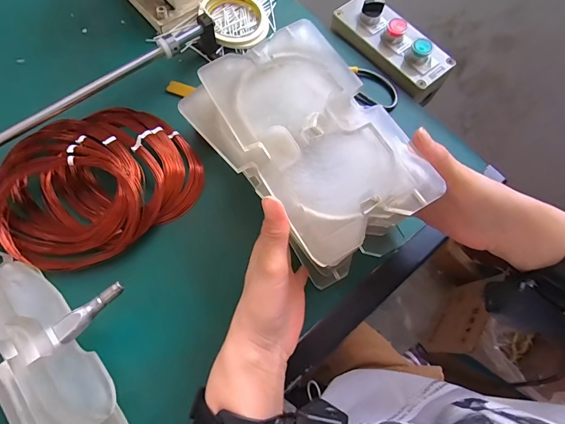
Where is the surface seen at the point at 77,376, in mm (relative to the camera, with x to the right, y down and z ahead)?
(-162, 130, 268)

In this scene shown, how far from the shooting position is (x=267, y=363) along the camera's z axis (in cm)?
23.9

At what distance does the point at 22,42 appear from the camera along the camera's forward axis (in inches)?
18.21

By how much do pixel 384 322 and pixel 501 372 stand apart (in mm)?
381

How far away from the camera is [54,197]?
0.39 m

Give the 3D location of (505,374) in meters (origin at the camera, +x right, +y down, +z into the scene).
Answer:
(0.532, 0.388, 0.833)

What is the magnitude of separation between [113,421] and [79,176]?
10.20 inches

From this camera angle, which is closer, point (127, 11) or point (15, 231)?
point (15, 231)

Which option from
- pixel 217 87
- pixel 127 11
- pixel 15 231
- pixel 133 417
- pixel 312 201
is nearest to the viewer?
pixel 312 201

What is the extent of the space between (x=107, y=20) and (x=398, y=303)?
110.2 centimetres

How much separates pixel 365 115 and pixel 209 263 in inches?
9.24

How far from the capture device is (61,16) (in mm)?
482

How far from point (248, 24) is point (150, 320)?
0.41m

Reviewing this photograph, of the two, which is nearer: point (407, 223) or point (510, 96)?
point (407, 223)

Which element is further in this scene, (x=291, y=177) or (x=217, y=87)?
(x=217, y=87)

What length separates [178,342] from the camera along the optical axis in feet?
1.17

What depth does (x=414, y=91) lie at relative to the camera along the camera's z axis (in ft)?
1.50

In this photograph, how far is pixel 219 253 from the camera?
0.40 meters

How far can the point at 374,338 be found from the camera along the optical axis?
547 mm

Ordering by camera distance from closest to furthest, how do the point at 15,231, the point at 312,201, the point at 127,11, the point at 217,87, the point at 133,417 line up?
the point at 312,201, the point at 217,87, the point at 133,417, the point at 15,231, the point at 127,11

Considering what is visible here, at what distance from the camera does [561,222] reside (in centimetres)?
26.2

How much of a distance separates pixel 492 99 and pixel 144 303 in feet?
3.59

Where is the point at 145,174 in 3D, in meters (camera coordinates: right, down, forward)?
(-0.154, -0.042, 0.382)
